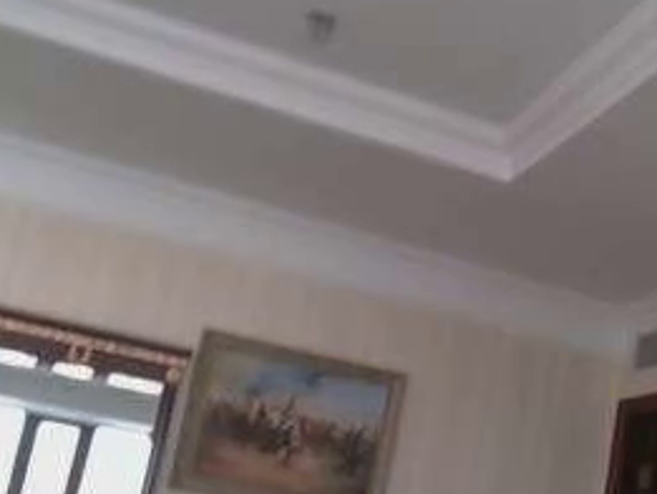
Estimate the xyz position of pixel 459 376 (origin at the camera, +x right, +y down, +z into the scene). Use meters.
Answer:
(0.532, 0.527, 4.000)

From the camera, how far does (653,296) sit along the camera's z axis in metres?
3.967

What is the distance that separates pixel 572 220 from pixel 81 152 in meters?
1.753

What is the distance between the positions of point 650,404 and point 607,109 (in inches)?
64.91

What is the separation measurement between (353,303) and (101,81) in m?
1.328

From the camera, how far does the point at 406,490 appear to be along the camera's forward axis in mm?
3840

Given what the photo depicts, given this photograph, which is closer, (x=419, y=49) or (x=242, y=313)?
(x=419, y=49)

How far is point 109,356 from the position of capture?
12.039 feet

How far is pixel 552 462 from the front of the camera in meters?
3.999

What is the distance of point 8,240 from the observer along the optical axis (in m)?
3.752

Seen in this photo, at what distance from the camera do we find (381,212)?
370.4 centimetres

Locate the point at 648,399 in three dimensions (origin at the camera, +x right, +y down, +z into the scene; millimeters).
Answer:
(1277, 603, 3820)

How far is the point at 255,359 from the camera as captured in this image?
382.9 centimetres

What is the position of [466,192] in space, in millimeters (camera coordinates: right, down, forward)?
(463, -178, 3332)

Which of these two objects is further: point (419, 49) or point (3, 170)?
point (3, 170)

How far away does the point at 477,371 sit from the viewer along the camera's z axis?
402.1 cm

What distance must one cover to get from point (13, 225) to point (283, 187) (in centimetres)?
96.3

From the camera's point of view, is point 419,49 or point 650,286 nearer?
point 419,49

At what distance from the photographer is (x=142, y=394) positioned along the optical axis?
12.062 feet

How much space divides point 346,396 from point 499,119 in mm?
1346

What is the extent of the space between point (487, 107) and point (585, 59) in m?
0.461
